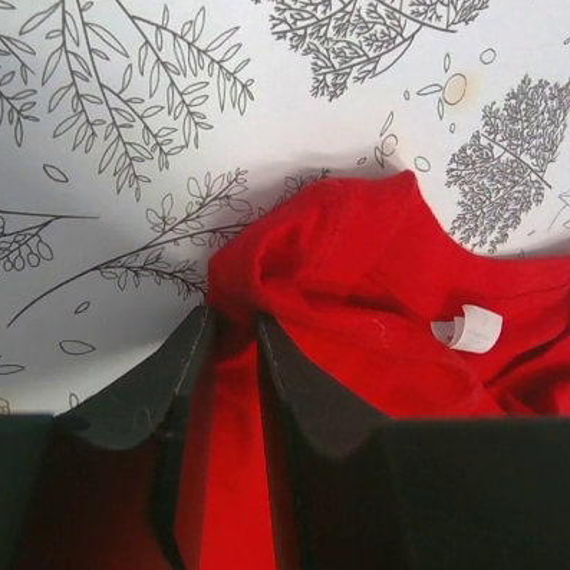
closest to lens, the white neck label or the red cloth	The red cloth.
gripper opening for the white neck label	0.016 metres.
